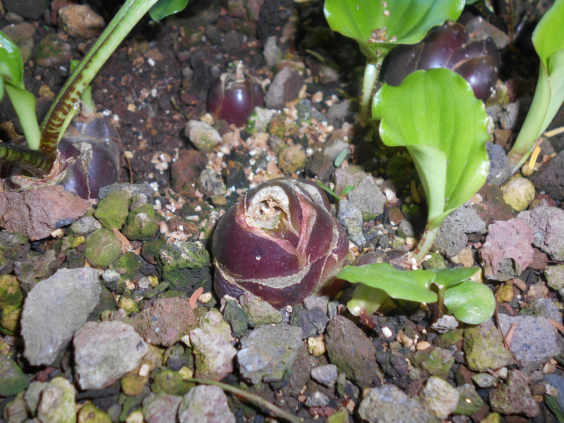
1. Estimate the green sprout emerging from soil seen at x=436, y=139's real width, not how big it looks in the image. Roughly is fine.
23 mm
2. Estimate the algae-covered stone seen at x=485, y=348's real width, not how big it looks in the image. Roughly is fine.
11 mm
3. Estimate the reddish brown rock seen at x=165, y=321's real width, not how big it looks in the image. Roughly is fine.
13 mm
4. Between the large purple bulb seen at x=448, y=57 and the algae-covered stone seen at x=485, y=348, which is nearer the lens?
The algae-covered stone
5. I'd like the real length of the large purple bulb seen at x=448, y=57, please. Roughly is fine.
35 mm
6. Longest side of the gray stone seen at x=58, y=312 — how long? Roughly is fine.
23 mm
